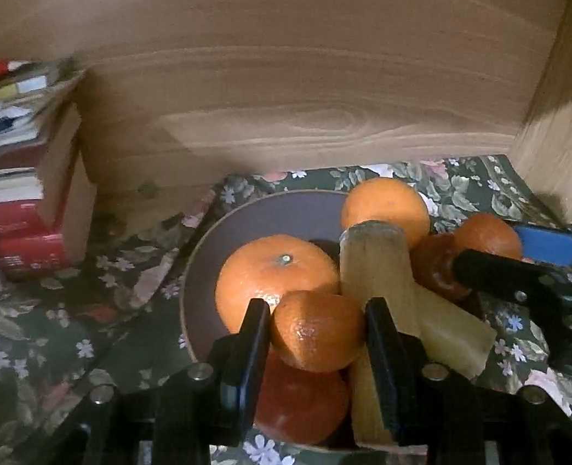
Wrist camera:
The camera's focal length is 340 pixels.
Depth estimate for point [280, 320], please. 10.8 cm
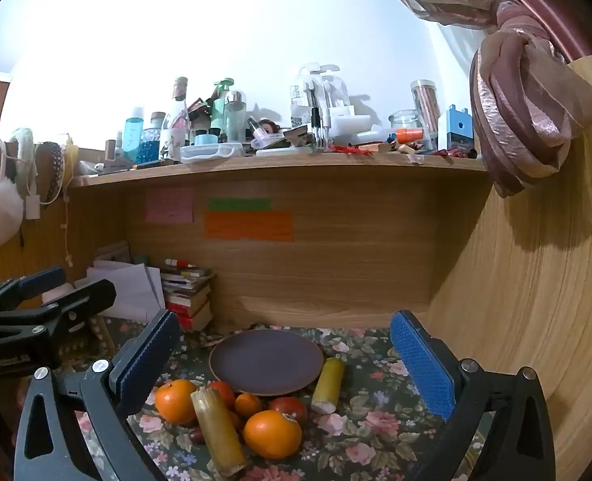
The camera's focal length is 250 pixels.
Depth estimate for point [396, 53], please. 43.1 cm
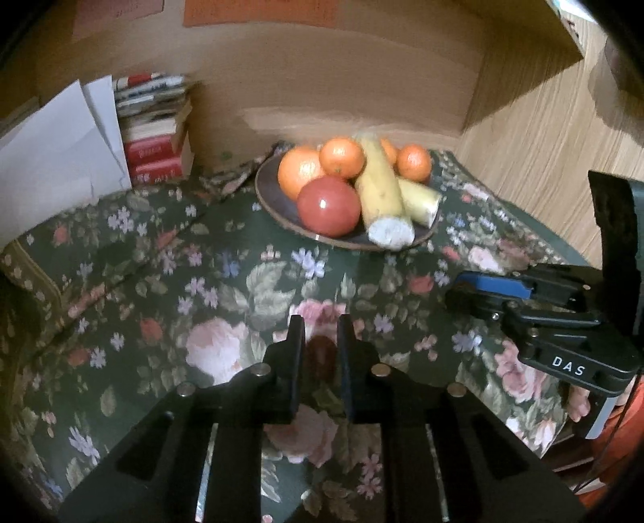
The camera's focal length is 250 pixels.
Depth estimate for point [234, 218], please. 21.4 cm
